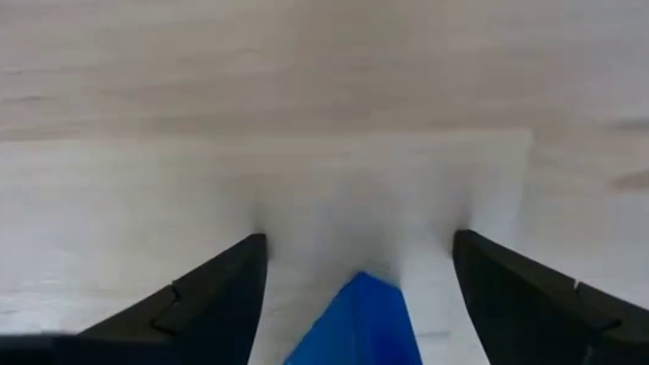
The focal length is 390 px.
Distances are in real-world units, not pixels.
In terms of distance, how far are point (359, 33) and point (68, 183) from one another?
8.0 cm

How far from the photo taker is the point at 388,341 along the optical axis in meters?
0.095

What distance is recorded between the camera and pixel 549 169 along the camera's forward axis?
3.86 inches

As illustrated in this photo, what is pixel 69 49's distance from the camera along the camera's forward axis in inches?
3.31

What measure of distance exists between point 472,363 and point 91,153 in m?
0.133

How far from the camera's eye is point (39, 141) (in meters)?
0.094

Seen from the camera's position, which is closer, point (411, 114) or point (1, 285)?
point (411, 114)

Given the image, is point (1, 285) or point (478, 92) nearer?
point (478, 92)

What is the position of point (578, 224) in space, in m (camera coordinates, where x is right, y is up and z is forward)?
(0.070, -0.012, 0.106)

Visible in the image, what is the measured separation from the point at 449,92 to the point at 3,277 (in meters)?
0.133

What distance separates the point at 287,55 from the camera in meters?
0.085

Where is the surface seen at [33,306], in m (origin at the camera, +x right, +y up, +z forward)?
(-0.089, -0.038, 0.119)

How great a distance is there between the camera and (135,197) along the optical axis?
101 millimetres

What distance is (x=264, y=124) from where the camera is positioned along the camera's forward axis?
92 mm

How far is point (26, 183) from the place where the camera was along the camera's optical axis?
9.9 cm

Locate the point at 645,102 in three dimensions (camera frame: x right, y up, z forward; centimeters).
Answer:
(7.5, 1.9, 9.0)

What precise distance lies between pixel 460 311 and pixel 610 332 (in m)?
0.068

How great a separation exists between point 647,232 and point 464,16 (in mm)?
82

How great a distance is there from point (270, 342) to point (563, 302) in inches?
3.57

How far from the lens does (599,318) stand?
60mm

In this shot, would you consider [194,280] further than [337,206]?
No
